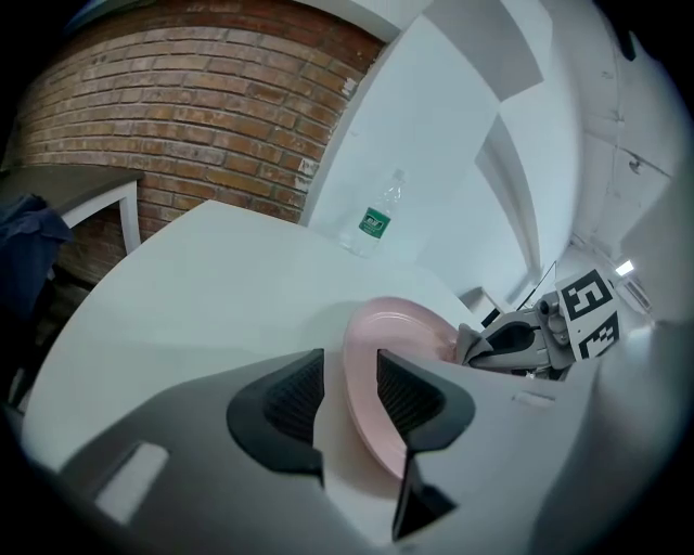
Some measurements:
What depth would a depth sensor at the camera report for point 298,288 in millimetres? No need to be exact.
Around 222 mm.

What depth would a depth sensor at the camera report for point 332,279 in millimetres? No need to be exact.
Around 281 mm.

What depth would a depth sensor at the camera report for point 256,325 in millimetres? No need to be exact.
Around 148 mm.

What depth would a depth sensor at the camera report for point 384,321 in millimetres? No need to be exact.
Around 231 mm.

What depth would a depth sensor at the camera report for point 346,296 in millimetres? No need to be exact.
Around 258 mm.

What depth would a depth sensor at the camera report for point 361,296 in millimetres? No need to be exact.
Around 278 mm.

